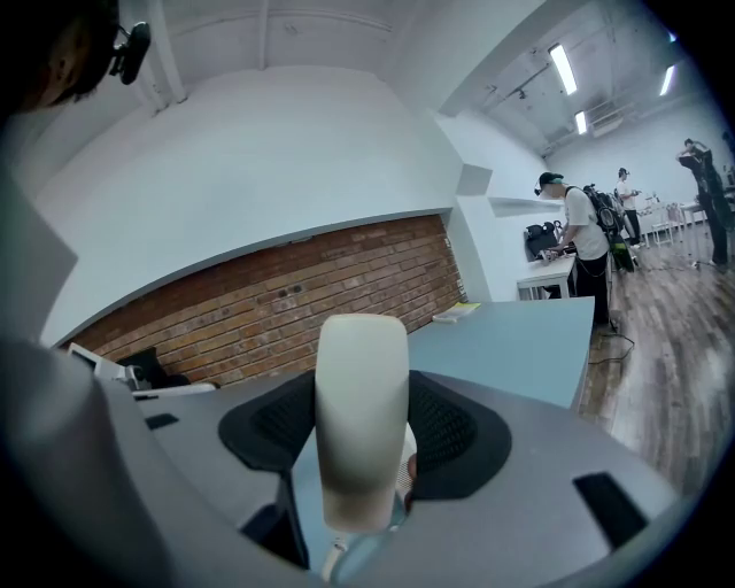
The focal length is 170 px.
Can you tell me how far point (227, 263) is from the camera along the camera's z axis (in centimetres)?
70.4

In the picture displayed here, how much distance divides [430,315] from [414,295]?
0.558 feet

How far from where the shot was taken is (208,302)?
657 mm

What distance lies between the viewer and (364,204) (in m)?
0.820

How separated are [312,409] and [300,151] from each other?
1.064 m

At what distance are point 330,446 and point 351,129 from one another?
1.327 metres

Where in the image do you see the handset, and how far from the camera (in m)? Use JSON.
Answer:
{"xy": [361, 436], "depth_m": 0.076}

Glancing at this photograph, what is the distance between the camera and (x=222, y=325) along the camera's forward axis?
671 millimetres

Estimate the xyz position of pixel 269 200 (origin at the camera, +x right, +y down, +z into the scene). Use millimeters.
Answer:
(-427, -397, 666)

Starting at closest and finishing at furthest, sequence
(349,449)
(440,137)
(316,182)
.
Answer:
(349,449) < (316,182) < (440,137)

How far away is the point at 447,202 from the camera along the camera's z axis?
3.330 feet

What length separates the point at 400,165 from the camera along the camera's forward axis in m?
0.923

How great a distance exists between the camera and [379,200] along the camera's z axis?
851mm

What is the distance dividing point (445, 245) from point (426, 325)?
58.7 centimetres

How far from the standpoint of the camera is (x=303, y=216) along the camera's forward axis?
0.716m

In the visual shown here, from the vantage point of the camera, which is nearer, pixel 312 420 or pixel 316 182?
pixel 312 420

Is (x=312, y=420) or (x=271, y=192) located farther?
(x=271, y=192)

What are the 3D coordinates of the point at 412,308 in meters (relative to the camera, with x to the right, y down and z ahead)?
(0.283, 0.113, 1.007)
